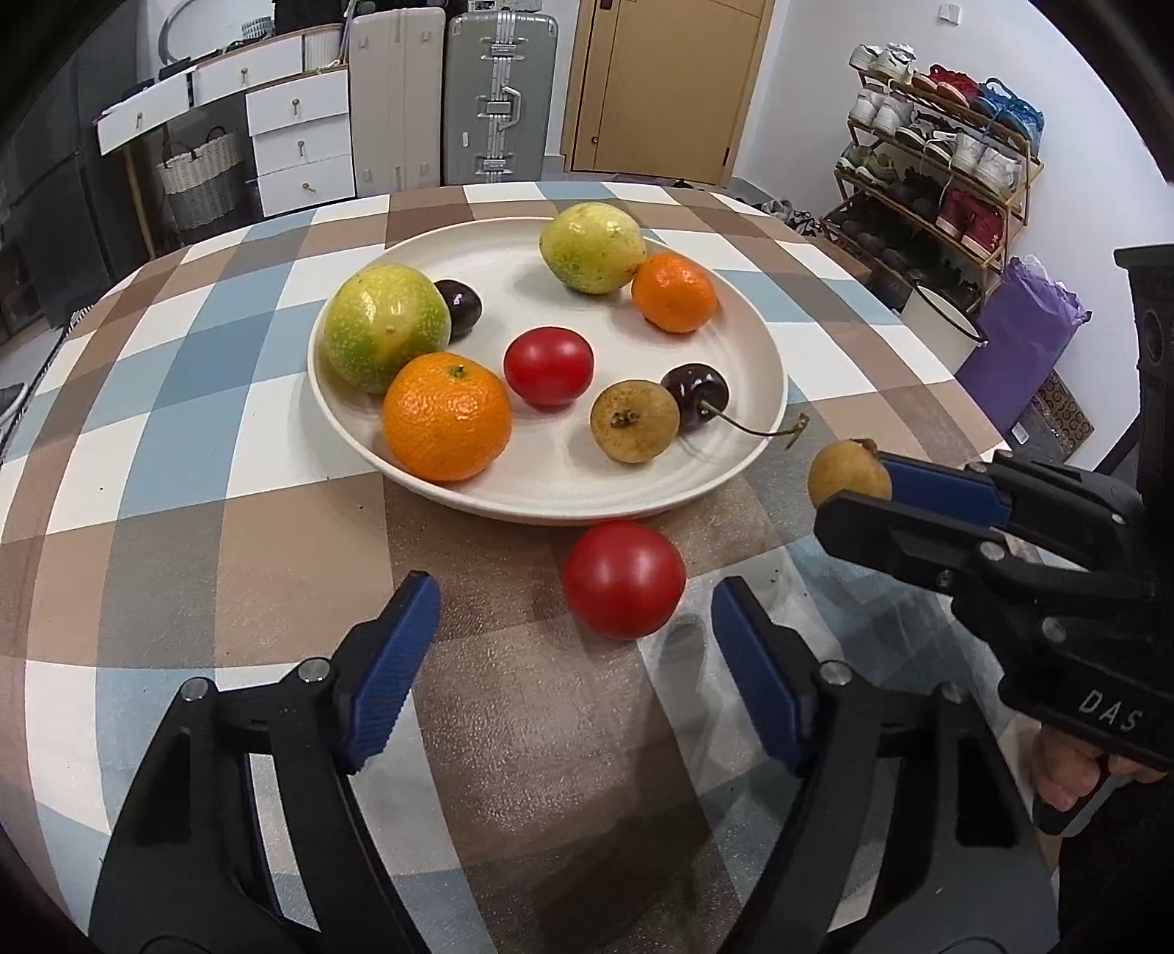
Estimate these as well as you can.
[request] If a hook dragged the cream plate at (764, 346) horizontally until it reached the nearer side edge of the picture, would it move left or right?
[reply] right
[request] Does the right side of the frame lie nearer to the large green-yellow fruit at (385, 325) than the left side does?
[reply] no
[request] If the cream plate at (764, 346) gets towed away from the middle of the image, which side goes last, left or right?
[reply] left
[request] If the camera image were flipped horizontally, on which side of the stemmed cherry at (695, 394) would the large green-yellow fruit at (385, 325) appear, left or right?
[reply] right
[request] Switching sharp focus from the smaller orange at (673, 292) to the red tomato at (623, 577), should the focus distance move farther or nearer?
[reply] nearer
